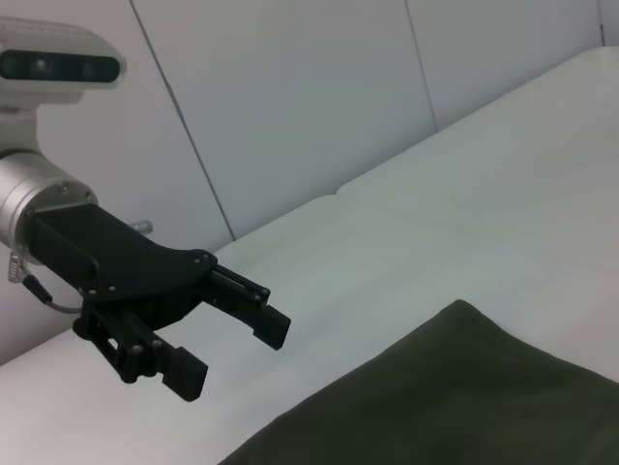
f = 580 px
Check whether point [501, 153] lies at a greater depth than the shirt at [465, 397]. Yep.
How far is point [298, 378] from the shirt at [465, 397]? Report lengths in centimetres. 14.4 cm.
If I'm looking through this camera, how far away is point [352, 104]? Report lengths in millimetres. 873 mm.
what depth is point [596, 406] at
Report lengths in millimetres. 362 mm.
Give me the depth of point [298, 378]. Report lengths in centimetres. 48.6 cm.
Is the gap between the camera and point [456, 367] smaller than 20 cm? Nope.
